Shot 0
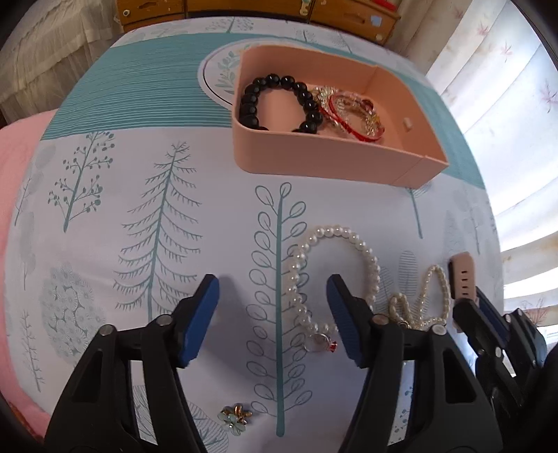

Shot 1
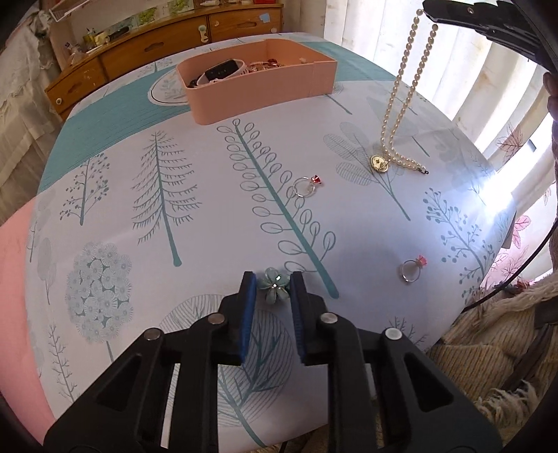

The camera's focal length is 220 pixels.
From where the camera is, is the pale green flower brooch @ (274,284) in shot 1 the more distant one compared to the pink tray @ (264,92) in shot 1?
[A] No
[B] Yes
A
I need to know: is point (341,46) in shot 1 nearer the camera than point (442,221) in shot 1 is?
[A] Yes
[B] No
B
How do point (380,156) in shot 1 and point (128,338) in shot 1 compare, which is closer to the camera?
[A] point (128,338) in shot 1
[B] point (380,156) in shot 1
A
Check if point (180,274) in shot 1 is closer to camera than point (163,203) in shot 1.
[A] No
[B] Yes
B
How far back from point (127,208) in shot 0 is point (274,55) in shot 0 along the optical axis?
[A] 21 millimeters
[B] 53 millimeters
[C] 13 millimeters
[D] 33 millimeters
D
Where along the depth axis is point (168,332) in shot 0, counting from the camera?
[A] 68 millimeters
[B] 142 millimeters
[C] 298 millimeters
A
